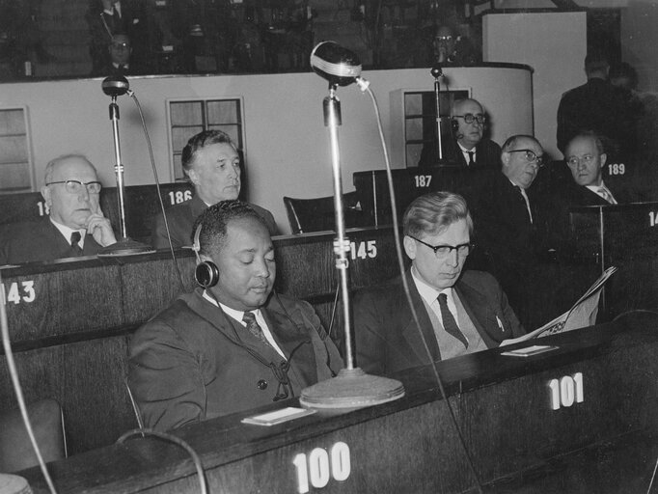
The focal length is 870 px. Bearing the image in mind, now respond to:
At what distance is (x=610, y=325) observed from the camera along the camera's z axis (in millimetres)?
2607

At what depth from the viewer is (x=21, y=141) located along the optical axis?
28.3ft

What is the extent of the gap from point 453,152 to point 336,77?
5440mm

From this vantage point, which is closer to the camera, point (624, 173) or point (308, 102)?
point (624, 173)

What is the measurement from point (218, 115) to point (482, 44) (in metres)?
3.96

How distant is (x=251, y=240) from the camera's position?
2539 millimetres

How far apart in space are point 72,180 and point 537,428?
2.82m

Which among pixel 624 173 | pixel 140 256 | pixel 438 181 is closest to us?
pixel 140 256

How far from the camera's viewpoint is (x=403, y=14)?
11641mm

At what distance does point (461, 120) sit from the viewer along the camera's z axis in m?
6.85

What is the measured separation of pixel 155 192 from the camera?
21.5ft

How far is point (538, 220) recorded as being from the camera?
18.0ft

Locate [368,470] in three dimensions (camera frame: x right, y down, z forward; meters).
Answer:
(0.08, 0.46, 1.80)

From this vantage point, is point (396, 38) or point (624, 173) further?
point (396, 38)

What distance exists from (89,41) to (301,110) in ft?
9.20

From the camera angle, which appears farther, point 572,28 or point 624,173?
point 572,28

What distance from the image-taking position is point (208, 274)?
246 centimetres

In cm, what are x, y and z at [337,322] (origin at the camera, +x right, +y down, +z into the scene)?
(3, 31, 361)

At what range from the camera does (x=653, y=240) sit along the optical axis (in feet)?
14.1

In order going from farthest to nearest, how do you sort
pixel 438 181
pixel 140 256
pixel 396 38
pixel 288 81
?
pixel 396 38 → pixel 288 81 → pixel 438 181 → pixel 140 256

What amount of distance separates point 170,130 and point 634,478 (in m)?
7.44

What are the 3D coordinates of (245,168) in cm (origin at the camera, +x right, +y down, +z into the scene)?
(-90, -85, 942)

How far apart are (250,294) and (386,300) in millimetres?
564
